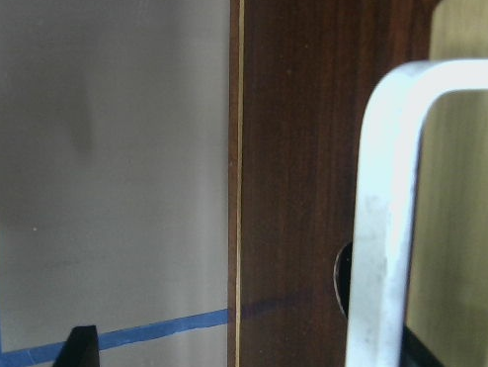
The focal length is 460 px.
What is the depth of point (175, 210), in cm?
26.1
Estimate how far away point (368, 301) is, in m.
0.119
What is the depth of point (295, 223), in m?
0.215
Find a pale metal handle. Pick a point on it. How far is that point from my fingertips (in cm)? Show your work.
Where the fingertips would meet: pixel (234, 333), depth ~ 16.0 cm
Pale metal handle: pixel (401, 100), depth ~ 10.8 cm
Forward = object depth - fingertip depth = 10.8 - 16.0 = -5.2 cm
Right of the fingertips ~ 3.5 cm
Down from the fingertips ~ -7.4 cm
Distance = sqrt(forward**2 + right**2 + down**2) = sqrt((-5.2)**2 + 3.5**2 + (-7.4)**2) = 9.7 cm
